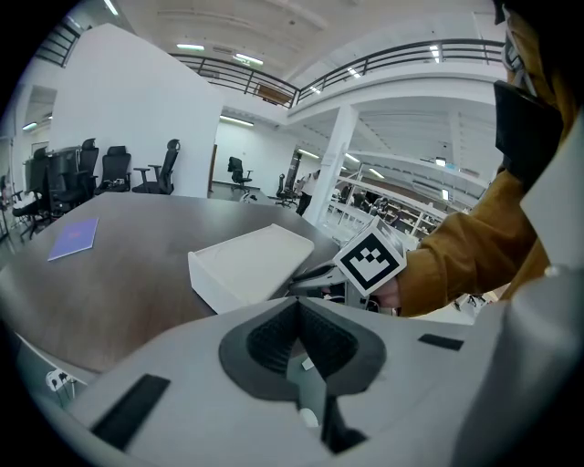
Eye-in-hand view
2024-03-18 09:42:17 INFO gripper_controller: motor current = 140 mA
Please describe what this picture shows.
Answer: A wide-angle view from a gripper shows a dark table with a white box-like object and a flat purple item on it, a person's arm in a brown sleeve beside a black-and-white marker, and office chairs in a large white room with an upper railed level.
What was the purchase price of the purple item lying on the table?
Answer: The photo cannot show that.
Tell which is farther away: the surface at column 317, row 268 or the point at column 251, row 264.
Answer: Probably the surface at column 317, row 268.
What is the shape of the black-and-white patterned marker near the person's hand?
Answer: The marker is square.
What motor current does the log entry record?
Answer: The log entry records a motor current of 140 mA.
